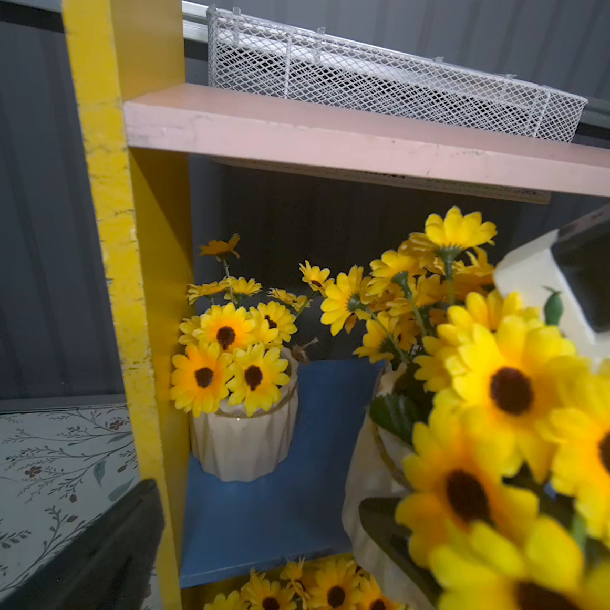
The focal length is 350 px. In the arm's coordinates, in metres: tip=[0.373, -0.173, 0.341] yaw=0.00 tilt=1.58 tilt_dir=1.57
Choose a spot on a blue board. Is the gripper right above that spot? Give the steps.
Blue board: at (254, 524)
Going straight down, the gripper lands: below the image
Error right in the image ≈ -0.030 m
Error up in the image ≈ 0.104 m
Image right, in the arm's axes = (cos(yaw), sin(yaw)) = (cos(0.00), sin(0.00)) = (1.000, 0.000)
Image up, in the arm's axes = (-sin(yaw), cos(yaw)) = (0.000, 1.000)
Move = error right × image right + error up × image up = -0.030 × (1.000, 0.000) + 0.104 × (0.000, 1.000) = (-0.030, 0.104) m
Goal = tip + move = (0.373, -0.173) + (-0.030, 0.104) = (0.343, -0.069) m
Length of the move = √((-0.030)² + 0.104²) = 0.108 m
Lined up (within 0.02 m)? 0.108 ≥ 0.02, so no
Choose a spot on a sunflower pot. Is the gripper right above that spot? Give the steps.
Sunflower pot: at (240, 445)
Going straight down, the gripper lands: below the image
Error right in the image ≈ -0.049 m
Error up in the image ≈ 0.132 m
Image right, in the arm's axes = (cos(yaw), sin(yaw)) = (cos(0.00), sin(0.00)) = (1.000, 0.000)
Image up, in the arm's axes = (-sin(yaw), cos(yaw)) = (0.000, 1.000)
Move = error right × image right + error up × image up = -0.049 × (1.000, 0.000) + 0.132 × (0.000, 1.000) = (-0.049, 0.132) m
Goal = tip + move = (0.373, -0.173) + (-0.049, 0.132) = (0.324, -0.041) m
Length of the move = √((-0.049)² + 0.132²) = 0.141 m
Lined up (within 0.02 m)? 0.141 ≥ 0.02, so no
